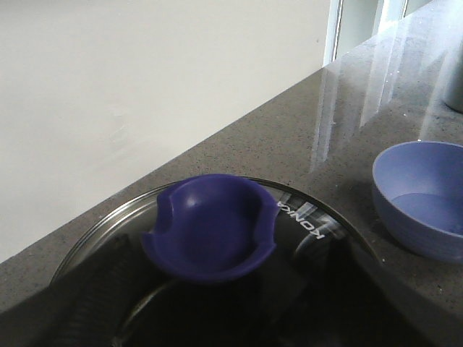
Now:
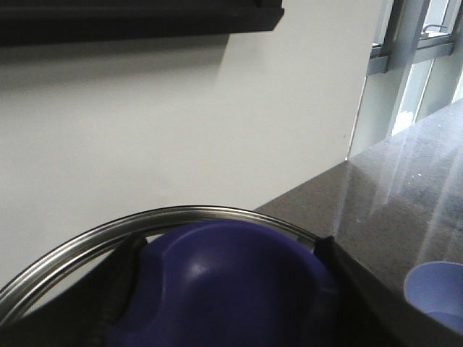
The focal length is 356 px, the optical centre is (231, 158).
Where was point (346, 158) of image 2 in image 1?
[323, 65]
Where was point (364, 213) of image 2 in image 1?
[340, 115]
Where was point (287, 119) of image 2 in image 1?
[247, 22]
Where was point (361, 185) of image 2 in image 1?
[337, 89]
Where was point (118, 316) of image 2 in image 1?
on the gripper
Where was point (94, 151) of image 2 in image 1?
[21, 65]
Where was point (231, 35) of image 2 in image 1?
out of view
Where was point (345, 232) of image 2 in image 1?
[320, 135]
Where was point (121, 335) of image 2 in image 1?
on the gripper
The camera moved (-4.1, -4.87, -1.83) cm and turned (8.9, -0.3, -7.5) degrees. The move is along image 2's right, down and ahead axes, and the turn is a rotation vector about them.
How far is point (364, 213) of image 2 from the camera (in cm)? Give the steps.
Match in image 1: (340, 115)
Lens distortion: small
With the camera's turn undone = (340, 115) rotated by (-8.9, 0.3, 7.5) degrees = (343, 185)
Disparity in y = 185 - 213 = -28 px
Pixels from centre = 185 - 158 = 27 px
Depth = (focal length * move down - pixels from centre * move ahead) / disparity = (356 * (-4.87) - 27 * (-1.83)) / (-28) = (-1733.72 - (-49.41)) / (-28) = -1684.31 / (-28) = 60.2 cm
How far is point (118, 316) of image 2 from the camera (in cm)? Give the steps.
Match in image 1: it moves with the camera, so can't triangulate
Estimated depth ≈ 9.7 cm
